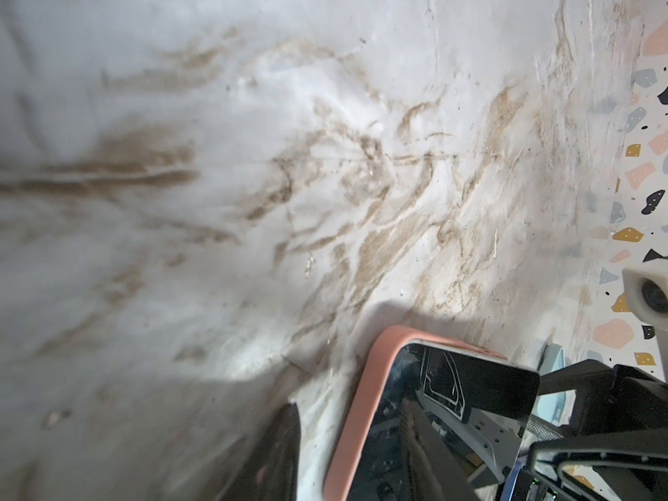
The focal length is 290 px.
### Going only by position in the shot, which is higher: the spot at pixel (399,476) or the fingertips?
the fingertips

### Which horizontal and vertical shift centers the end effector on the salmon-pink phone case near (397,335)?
right: 0.020 m / up: 0.008 m

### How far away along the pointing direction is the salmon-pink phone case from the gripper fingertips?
around 0.031 m

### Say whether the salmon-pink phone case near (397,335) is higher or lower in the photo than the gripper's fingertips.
higher

